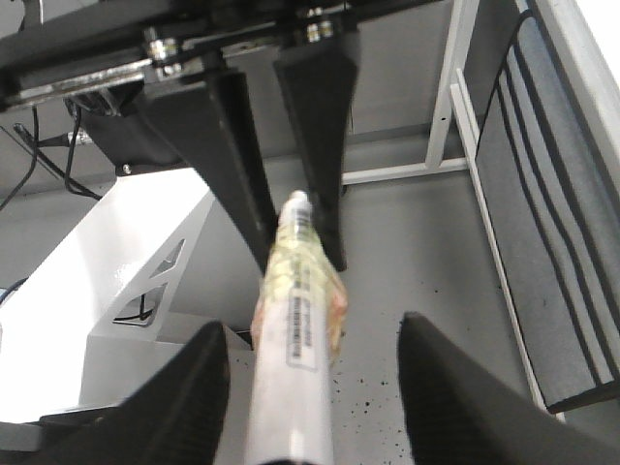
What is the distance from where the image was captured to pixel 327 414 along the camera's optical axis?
86 mm

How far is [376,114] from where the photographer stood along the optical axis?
1.193 metres

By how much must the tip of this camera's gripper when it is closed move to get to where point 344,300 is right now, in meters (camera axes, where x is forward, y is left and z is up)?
(0.014, -0.008, 0.010)

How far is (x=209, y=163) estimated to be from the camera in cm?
13.0

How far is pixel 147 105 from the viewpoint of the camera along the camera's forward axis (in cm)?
12.0

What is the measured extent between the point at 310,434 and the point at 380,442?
3.338 ft

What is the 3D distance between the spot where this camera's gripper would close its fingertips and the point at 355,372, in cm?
100.4

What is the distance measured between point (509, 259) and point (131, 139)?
505 mm

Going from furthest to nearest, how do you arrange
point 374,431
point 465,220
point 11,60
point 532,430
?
1. point 465,220
2. point 374,431
3. point 11,60
4. point 532,430

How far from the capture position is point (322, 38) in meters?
0.115

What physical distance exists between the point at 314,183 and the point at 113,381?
0.471m

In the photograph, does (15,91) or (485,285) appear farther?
(485,285)

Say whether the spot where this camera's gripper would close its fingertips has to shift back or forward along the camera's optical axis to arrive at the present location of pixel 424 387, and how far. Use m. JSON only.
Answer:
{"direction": "back", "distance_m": 0.023}

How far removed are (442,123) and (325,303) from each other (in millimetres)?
960

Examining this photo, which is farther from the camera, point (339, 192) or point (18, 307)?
point (18, 307)

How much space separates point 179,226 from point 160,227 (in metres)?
0.020

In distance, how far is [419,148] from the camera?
49.88 inches

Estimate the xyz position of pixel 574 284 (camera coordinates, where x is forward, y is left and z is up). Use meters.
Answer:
(0.475, -0.259, -0.062)

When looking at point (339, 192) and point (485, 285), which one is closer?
point (339, 192)

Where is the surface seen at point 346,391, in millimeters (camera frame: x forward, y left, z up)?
(1053, -71, -375)

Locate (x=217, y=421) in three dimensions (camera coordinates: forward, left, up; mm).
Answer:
(102, 21, -43)

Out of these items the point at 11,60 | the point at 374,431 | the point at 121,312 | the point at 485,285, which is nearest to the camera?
the point at 11,60

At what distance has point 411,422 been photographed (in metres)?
0.106

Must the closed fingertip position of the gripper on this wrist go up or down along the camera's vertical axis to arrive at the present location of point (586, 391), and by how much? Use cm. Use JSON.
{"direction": "down", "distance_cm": 13.8}

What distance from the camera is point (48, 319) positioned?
501 mm

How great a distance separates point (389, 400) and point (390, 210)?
46.6 centimetres

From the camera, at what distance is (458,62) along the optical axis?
0.844m
